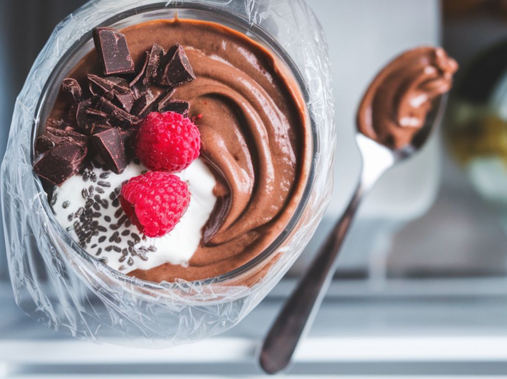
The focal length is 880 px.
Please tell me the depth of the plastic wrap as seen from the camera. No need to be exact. ~0.30 meters
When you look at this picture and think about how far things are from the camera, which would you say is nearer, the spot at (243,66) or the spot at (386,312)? the spot at (243,66)
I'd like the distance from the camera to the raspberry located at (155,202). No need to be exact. ~0.27 meters
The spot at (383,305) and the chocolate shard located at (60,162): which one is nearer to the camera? the chocolate shard located at (60,162)
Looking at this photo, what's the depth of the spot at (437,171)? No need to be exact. ~0.41 meters
